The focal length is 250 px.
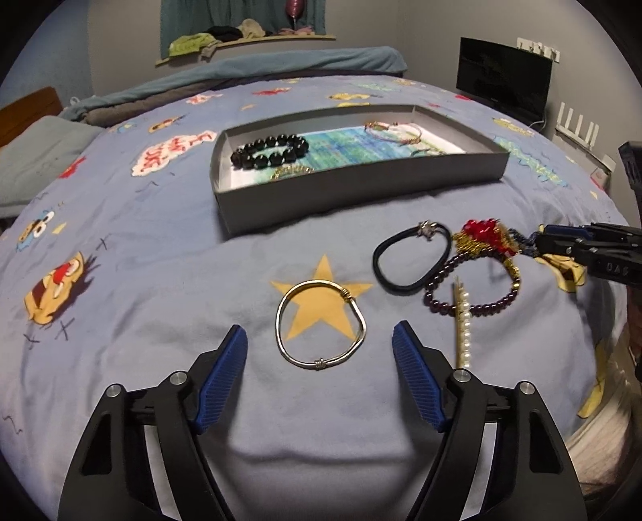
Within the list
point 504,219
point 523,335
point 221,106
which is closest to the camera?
point 523,335

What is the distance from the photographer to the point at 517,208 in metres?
0.18

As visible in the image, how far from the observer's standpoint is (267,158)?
23.7 cm

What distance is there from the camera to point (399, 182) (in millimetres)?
178

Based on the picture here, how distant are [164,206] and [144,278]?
0.347 ft

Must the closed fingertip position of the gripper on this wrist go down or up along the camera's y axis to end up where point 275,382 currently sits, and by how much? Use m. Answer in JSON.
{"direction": "down", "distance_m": 0.019}

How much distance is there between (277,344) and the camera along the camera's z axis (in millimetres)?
115

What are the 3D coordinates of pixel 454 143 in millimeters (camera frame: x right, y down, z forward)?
(181, -165, 272)

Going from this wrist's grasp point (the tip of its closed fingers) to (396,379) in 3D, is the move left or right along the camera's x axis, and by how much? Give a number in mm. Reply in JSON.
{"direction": "right", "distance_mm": 36}

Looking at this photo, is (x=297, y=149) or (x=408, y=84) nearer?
(x=297, y=149)

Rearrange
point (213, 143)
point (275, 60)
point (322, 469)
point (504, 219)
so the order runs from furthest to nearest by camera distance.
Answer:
point (275, 60) > point (213, 143) > point (504, 219) > point (322, 469)

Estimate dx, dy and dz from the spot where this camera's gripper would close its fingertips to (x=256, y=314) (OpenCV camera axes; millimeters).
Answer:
(-33, -9, -6)

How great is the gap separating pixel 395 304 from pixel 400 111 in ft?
1.08

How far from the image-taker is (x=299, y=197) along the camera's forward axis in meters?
0.16

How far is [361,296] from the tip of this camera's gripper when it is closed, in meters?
0.03

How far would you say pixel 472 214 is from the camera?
0.17m

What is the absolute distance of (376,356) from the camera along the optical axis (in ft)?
0.37

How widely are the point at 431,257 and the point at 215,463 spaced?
0.16m

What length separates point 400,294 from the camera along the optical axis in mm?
134

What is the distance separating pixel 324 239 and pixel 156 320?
0.377ft

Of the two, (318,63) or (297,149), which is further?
(318,63)

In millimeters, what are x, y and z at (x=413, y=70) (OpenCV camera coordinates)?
(867, -1833, 1675)

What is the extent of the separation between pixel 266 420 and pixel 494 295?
0.477ft

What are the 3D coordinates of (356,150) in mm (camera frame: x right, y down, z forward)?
(40, -131, 261)

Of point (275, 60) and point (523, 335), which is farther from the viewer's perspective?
point (275, 60)

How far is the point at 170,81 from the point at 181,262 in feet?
3.81

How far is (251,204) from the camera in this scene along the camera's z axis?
0.16 metres
